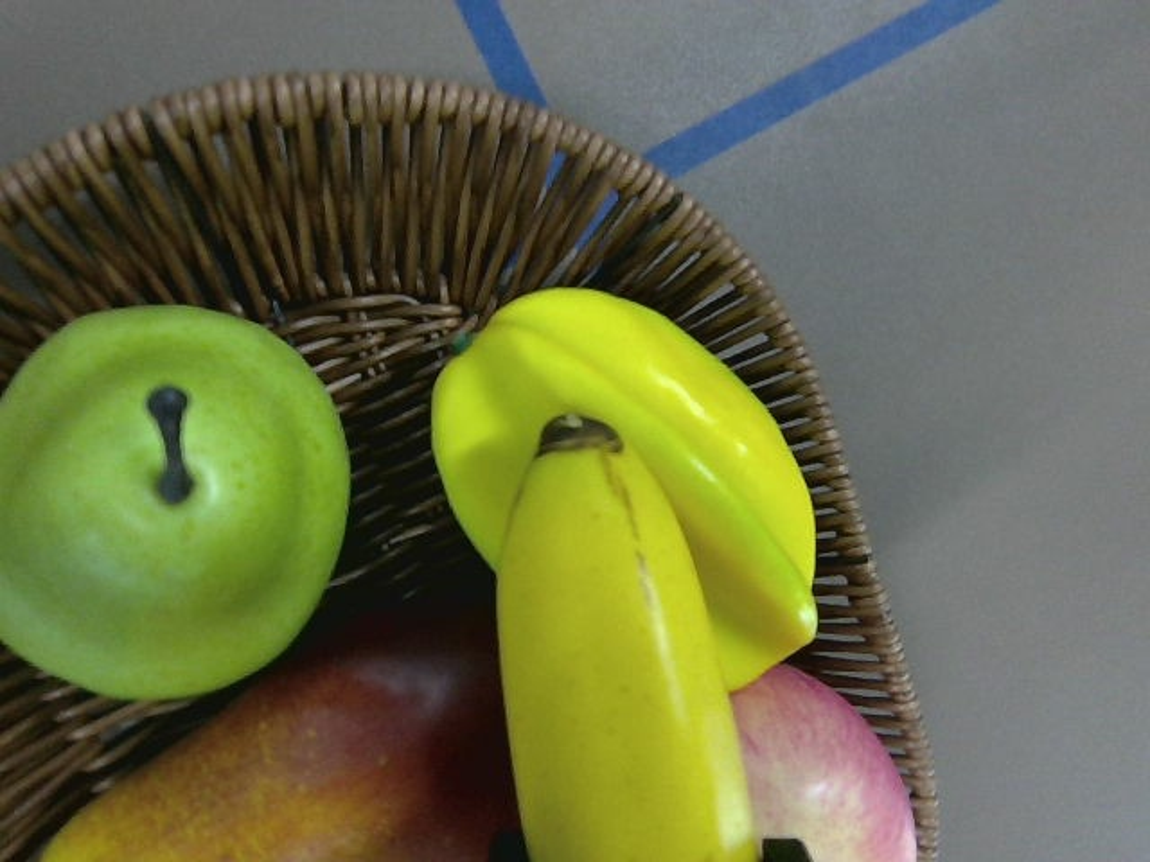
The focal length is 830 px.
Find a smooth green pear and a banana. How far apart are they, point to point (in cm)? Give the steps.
Smooth green pear: pixel (176, 474), depth ≈ 13.8 cm
Banana: pixel (620, 719), depth ≈ 12.1 cm
Gap across the image ≈ 8.1 cm
Depth gap = 13.8 − 12.1 = 1.7 cm
Total distance = √(gap across the image² + depth gap²) = √(8.1² + 1.7²) = 8.3 cm
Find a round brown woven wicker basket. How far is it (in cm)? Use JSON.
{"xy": [365, 214], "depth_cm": 18.7}
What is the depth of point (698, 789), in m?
0.120
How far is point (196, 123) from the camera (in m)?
0.160
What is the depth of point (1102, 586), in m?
0.295
